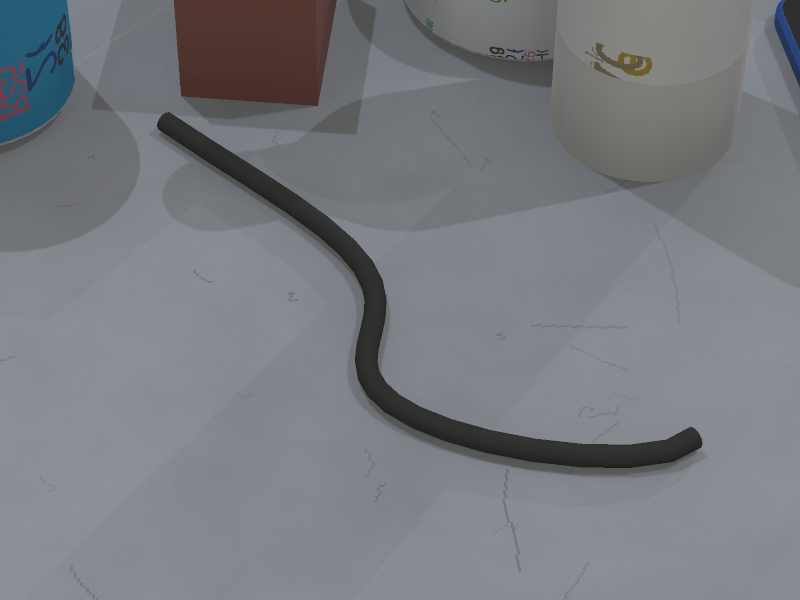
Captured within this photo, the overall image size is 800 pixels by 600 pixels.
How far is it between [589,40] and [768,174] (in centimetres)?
7.7

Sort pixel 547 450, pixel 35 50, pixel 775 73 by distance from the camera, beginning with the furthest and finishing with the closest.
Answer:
1. pixel 775 73
2. pixel 35 50
3. pixel 547 450

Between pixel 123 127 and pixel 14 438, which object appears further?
pixel 123 127

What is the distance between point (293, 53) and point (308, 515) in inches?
6.71

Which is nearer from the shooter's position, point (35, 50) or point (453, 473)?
point (453, 473)

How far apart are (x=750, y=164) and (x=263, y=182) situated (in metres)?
0.154

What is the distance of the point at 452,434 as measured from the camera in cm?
65.7

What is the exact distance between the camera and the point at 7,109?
0.730 m

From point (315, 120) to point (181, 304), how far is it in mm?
90

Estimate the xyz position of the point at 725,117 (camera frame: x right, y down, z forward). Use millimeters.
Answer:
(101, -57, 730)

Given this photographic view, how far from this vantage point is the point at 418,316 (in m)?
0.695

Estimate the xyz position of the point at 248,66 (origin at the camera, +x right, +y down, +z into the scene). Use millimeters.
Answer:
(-48, -74, 750)

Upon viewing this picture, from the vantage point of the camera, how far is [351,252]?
704mm

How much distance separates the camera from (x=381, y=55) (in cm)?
77.7

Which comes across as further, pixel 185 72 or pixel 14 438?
pixel 185 72

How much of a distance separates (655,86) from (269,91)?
0.422ft

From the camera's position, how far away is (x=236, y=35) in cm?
74.1

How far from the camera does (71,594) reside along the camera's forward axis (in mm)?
624

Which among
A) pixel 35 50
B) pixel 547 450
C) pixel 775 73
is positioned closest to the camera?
pixel 547 450

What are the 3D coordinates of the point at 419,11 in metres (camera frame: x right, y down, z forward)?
(0.006, -0.095, 0.779)

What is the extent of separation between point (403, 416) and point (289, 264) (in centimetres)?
7.3

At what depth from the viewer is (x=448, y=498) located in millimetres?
648

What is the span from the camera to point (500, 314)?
696 mm
